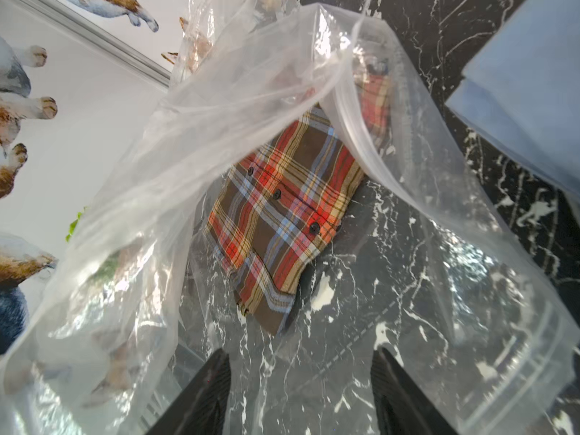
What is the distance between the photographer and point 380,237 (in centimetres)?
23.8

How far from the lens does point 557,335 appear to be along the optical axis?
14.3 centimetres

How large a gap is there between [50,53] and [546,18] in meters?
0.81

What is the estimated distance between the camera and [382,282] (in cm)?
22.6

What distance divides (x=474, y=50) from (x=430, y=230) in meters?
0.15

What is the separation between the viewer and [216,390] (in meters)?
0.08

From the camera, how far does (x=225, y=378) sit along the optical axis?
0.09 metres

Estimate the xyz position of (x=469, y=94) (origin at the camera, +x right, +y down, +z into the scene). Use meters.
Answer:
(0.110, -0.071, 0.145)

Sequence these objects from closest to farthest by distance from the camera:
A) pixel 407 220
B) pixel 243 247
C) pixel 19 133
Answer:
pixel 407 220 → pixel 243 247 → pixel 19 133

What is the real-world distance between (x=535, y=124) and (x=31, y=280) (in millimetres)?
755

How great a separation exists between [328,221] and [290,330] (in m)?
0.14

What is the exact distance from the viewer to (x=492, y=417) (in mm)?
156

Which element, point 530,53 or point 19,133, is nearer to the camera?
point 530,53

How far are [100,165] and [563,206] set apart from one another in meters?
0.78

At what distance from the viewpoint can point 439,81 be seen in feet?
0.74

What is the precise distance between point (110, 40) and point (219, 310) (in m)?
0.66

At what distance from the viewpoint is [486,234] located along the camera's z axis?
17.7cm

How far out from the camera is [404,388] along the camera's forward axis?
0.07 m

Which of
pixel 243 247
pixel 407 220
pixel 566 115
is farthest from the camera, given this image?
pixel 243 247

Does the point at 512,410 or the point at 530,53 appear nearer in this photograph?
the point at 530,53

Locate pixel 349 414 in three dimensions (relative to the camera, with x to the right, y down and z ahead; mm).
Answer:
(57, 173, 224)

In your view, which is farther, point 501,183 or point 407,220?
point 407,220

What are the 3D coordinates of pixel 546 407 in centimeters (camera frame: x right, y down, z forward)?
(15.8, 10.9, 14.0)
